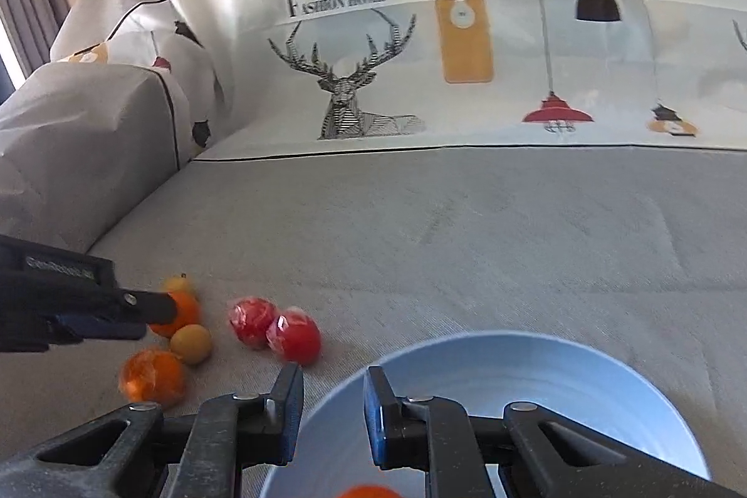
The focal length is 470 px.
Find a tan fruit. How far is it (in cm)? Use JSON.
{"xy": [193, 342], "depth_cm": 29.0}
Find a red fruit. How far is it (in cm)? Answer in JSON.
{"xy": [294, 336], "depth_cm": 27.2}
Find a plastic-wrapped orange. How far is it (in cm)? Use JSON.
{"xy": [155, 373], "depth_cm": 25.6}
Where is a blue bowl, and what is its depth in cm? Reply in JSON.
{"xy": [482, 370], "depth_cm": 23.1}
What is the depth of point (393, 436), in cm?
9.5
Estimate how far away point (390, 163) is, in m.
0.46
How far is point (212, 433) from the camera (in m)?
0.08
